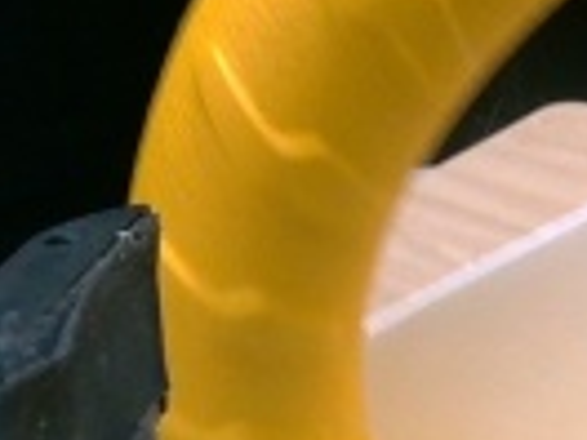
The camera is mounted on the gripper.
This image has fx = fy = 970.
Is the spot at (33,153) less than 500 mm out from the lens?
no
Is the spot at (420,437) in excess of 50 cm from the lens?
no
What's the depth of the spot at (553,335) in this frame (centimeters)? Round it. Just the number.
25
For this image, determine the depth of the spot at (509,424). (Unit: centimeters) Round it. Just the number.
25
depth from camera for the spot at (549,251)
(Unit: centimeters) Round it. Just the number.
24
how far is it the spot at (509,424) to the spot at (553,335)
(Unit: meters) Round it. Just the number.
0.03
